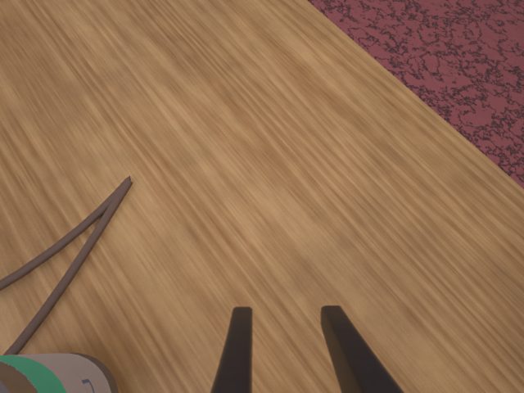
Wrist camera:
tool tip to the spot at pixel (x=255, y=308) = 13 cm
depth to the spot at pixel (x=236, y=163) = 27 cm
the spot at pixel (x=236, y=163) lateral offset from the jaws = left 3 cm
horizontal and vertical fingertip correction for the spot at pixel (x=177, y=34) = left 9 cm, then up 17 cm
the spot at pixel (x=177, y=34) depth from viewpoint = 33 cm
